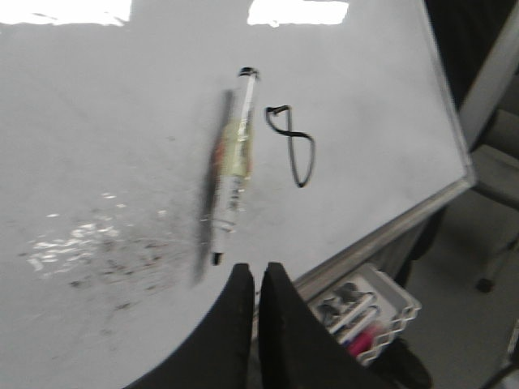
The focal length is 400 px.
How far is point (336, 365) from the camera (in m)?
0.067
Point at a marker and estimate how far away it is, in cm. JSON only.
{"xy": [237, 142], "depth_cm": 26.3}
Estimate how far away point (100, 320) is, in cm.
20.9
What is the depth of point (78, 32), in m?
0.220
